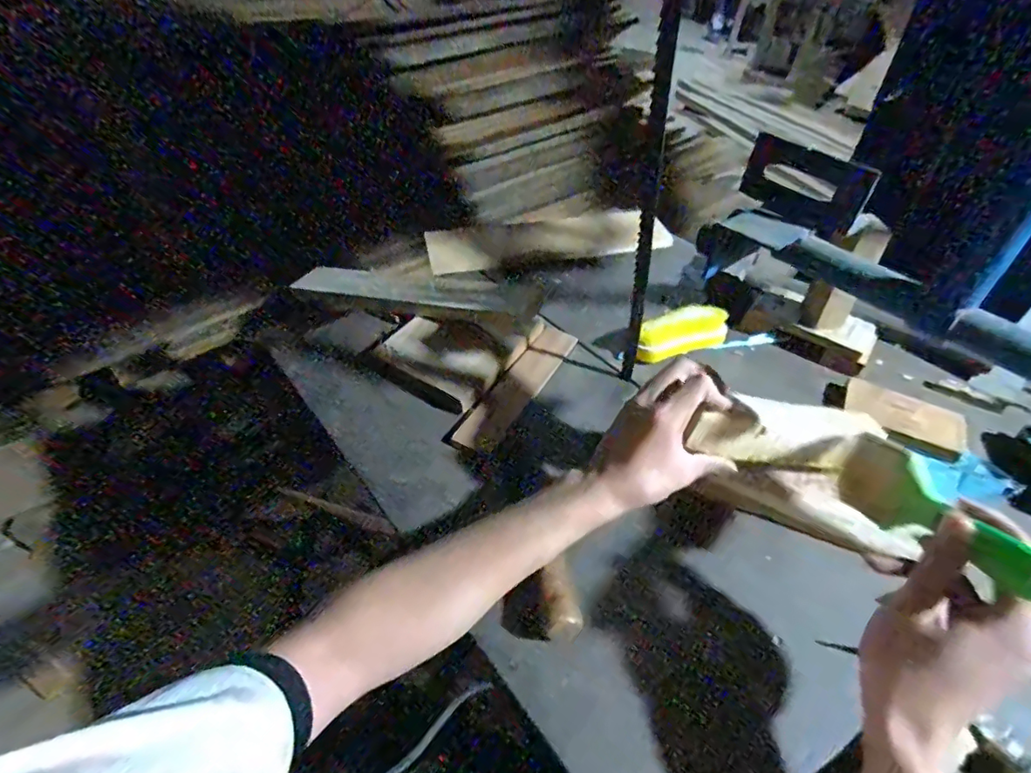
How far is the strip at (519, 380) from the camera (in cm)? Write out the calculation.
Endpoints: (568, 333), (462, 449)
Physical size ~ 18.6 cm
Apparent size = sqrt((568 - 462)**2 + (449 - 333)**2) = 157 px
Focal length ~ 530 px
Depth = focal length * physical size / apparent size = 530 * 18.6 / 157 = 62.8 cm
